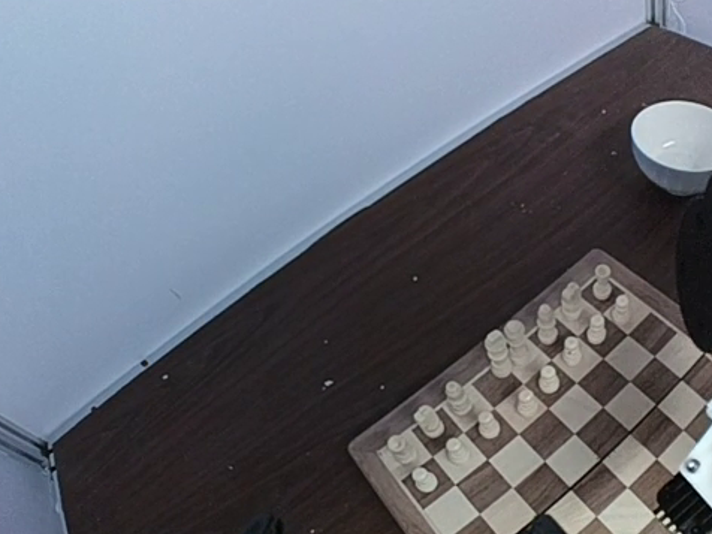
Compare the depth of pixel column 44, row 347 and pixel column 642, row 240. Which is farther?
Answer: pixel column 44, row 347
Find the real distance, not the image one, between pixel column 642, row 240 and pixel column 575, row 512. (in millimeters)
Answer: ~280 mm
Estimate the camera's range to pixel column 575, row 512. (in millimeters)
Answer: ~298 mm
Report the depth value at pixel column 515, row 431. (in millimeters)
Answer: ~354 mm
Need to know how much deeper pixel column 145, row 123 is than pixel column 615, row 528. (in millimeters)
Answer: ~183 mm
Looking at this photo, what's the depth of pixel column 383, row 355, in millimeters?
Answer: ~471 mm
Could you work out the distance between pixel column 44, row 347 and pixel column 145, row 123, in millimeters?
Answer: ~296 mm
